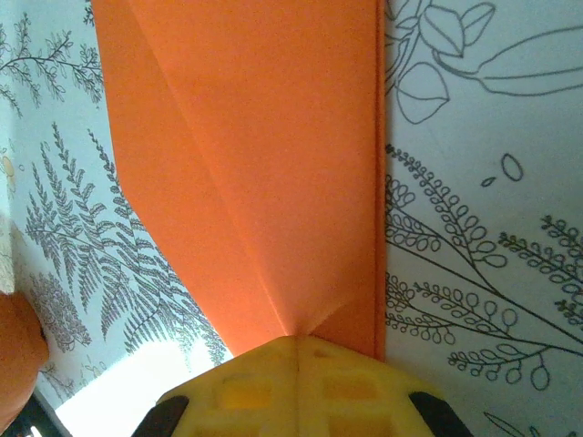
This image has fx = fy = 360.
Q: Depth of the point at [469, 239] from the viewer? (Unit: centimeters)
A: 6.2
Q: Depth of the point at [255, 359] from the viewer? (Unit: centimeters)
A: 7.7
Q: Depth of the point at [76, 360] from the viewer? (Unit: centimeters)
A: 20.6
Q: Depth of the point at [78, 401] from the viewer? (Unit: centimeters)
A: 22.6
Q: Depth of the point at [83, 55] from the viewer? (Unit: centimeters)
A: 11.8
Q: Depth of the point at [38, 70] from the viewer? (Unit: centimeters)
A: 14.0
